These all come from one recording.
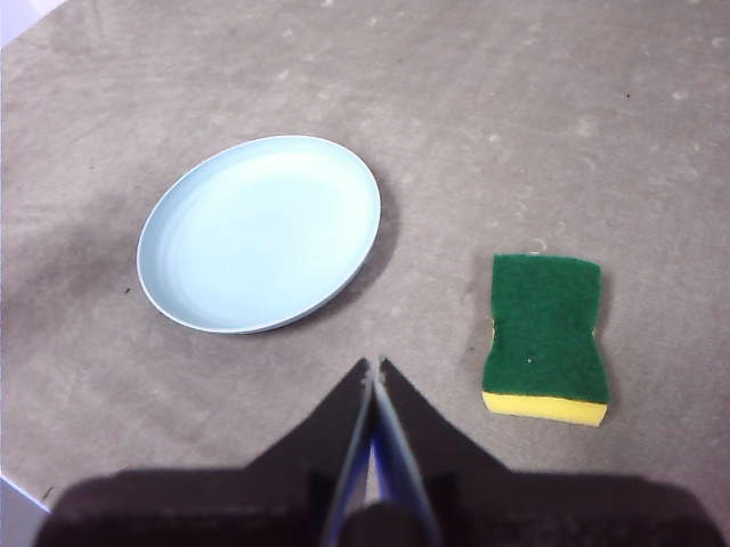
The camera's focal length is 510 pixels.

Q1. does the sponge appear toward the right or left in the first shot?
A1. right

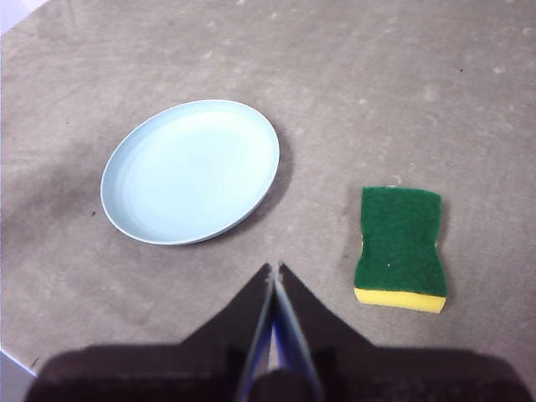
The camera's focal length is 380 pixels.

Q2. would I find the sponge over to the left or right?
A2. right

